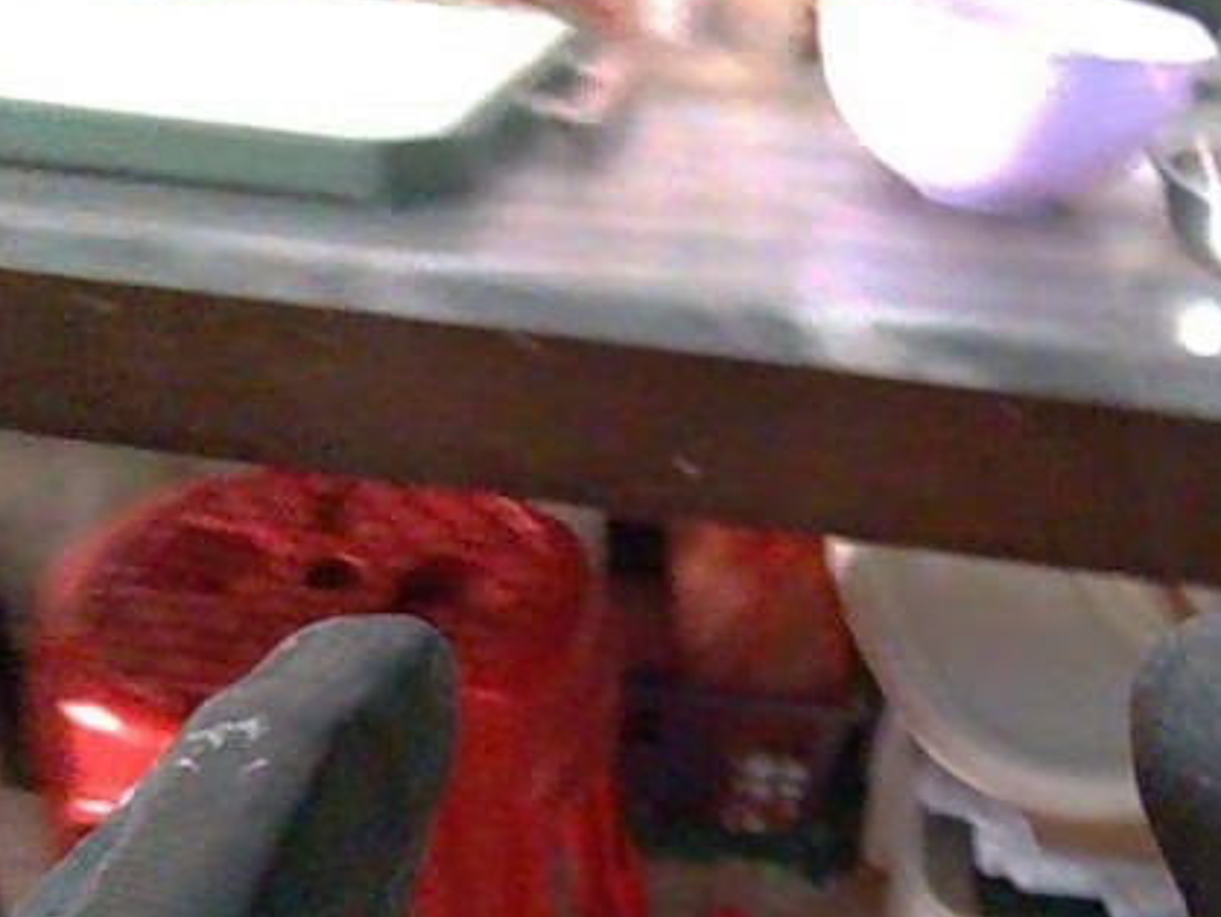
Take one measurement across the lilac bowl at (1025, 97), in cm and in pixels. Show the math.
Physical size: about 12.4 cm
Endpoints: (834, 94), (1190, 101)
Size in the image = sqrt((1190 - 834)^2 + (101 - 94)^2) = 356 px
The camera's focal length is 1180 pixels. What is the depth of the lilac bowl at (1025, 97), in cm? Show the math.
Distance = focal length * physical size / size in the image = 1180 * 12.4 / 356 = 41.1 cm
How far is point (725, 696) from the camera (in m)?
1.007
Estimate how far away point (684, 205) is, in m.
0.379
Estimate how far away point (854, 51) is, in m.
0.392
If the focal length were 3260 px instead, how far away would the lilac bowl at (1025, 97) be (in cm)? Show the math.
Distance = focal length * physical size / size in the image = 3260 * 12.4 / 356 = 113.6 cm
